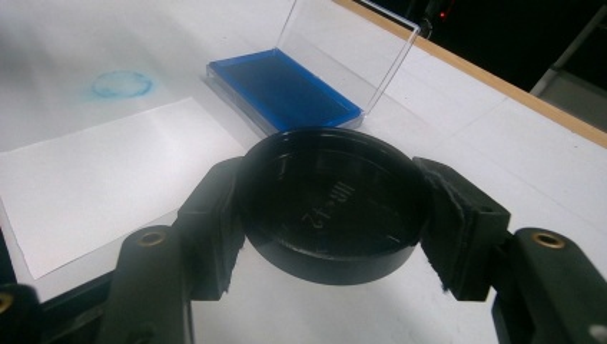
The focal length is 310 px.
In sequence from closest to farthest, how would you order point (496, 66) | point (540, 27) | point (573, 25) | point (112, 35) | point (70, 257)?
point (70, 257) < point (112, 35) < point (573, 25) < point (540, 27) < point (496, 66)

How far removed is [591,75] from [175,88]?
1670 mm

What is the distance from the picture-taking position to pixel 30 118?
0.773 ft

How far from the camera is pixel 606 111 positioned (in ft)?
4.238

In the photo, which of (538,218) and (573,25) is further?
(573,25)

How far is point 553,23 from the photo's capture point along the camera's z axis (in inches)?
51.44

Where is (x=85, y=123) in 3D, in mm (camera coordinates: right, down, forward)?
(-170, -37, 241)

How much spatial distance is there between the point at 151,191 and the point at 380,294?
160mm

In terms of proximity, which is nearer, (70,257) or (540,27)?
(70,257)

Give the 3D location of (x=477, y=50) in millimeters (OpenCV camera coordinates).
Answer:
(903, -625, 1601)

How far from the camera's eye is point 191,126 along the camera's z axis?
0.258 m

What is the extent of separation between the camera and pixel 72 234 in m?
0.178

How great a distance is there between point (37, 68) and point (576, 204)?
493 mm

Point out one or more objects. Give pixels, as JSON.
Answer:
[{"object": "black cap", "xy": [329, 205]}]

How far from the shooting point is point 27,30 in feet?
1.037

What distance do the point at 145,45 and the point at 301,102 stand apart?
0.192 meters

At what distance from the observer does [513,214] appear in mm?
249

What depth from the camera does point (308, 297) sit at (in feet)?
0.576
